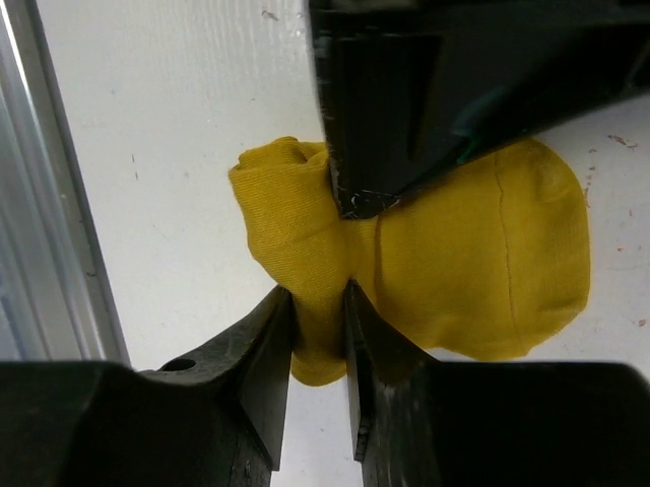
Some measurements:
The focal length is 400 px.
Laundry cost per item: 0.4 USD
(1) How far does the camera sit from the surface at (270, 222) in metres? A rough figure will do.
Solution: 0.12 m
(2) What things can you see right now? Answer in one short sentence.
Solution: I can see a piece of mustard-yellow fabric on a white surface, black gripper fingers, another black object above, and a grey strip along the left edge.
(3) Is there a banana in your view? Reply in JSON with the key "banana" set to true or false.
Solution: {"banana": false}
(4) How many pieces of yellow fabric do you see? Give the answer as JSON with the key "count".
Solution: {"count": 1}
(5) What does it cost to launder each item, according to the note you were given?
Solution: 0.4 USD
